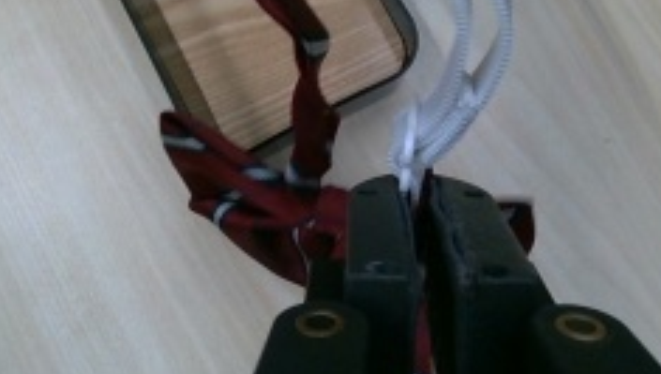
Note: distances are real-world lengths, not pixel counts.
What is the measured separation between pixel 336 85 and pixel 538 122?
0.09 meters

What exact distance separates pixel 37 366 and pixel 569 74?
10.25 inches

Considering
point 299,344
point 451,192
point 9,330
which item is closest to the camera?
point 299,344

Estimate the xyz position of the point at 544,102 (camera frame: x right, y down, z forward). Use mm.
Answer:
(96, -38, 270)

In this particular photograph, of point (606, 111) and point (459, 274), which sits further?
point (606, 111)

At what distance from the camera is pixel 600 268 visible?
0.866ft

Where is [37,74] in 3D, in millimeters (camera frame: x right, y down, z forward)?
(-125, -48, 266)

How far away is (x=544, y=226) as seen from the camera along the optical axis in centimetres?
26.6

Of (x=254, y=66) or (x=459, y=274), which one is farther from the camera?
(x=254, y=66)

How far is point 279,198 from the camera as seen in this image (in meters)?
0.23

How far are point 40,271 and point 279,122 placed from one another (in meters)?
0.12

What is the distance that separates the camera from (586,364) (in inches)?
2.42

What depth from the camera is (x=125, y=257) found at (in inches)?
10.23

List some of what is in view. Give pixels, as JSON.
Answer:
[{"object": "white strap", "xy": [468, 23]}, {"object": "red striped bow tie", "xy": [248, 192]}]

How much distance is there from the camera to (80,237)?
0.26 metres

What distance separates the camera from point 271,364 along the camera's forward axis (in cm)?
6.3

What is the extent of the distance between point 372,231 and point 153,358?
0.20 metres

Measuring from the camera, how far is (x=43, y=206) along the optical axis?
0.857 ft
